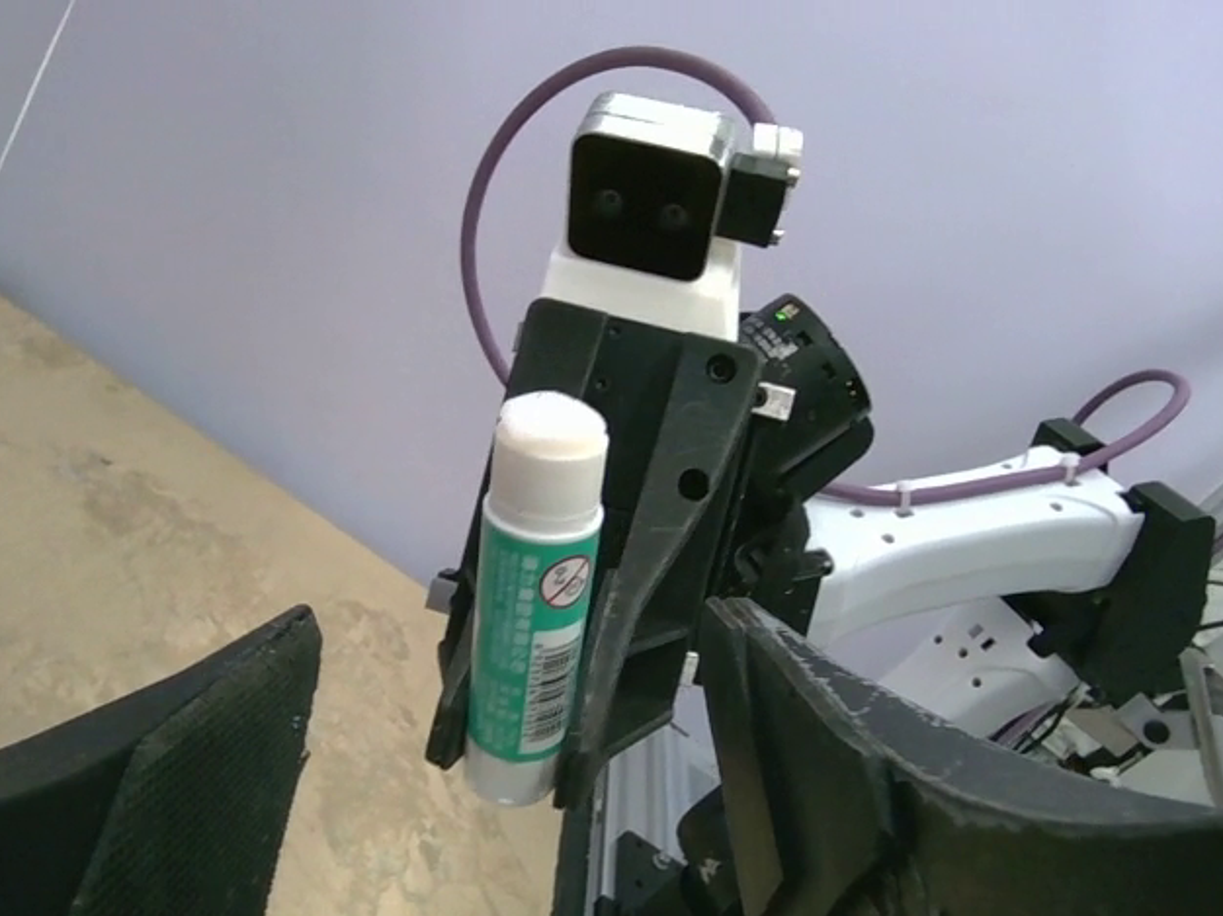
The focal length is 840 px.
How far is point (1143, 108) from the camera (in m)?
0.636
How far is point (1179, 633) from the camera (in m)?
0.436
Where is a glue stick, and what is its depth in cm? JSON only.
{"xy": [540, 508], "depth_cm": 13.1}
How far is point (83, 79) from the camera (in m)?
0.712
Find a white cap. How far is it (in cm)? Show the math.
Pixel: (551, 428)
Edges: (540, 528), (557, 393)
Size in pixels = sqrt((557 - 540)**2 + (528 - 393)**2) = 136 px
Actual size ~ 2.2 cm
Depth = focal length * actual size / size in pixels = 840 * 2.2 / 136 = 13.6 cm
